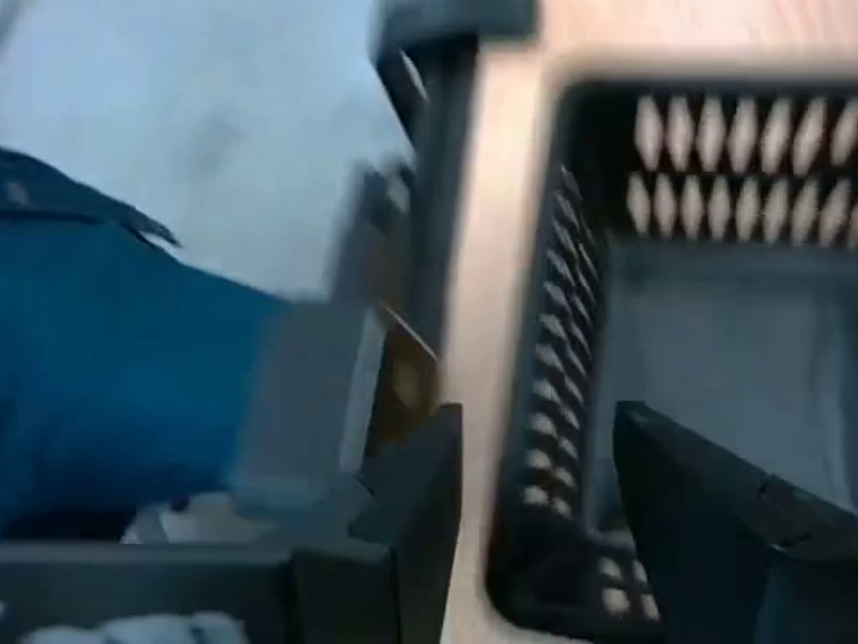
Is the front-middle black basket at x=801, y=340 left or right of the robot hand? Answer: Measured against the claw, the front-middle black basket at x=801, y=340 lies right.
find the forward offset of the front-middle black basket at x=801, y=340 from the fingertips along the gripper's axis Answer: The front-middle black basket at x=801, y=340 lies ahead of the gripper tips, along the gripper axis, by 0.047 meters.
